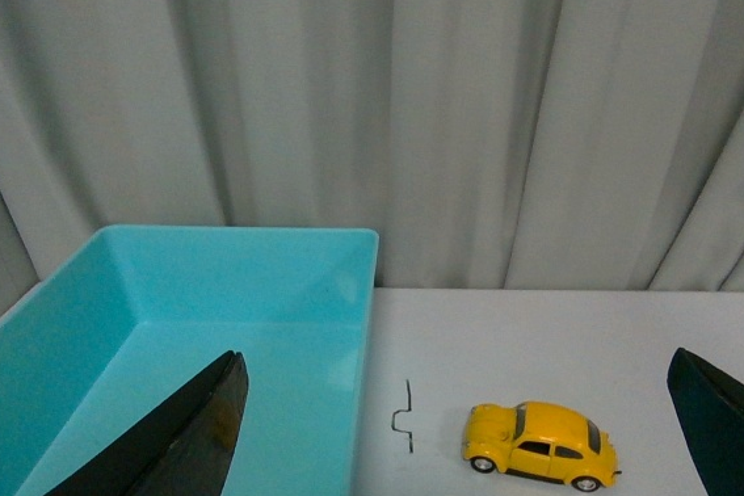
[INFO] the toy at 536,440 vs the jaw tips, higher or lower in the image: lower
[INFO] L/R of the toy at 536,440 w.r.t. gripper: right
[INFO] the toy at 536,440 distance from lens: 35cm
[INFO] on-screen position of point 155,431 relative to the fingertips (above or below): below
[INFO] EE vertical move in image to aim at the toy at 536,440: down
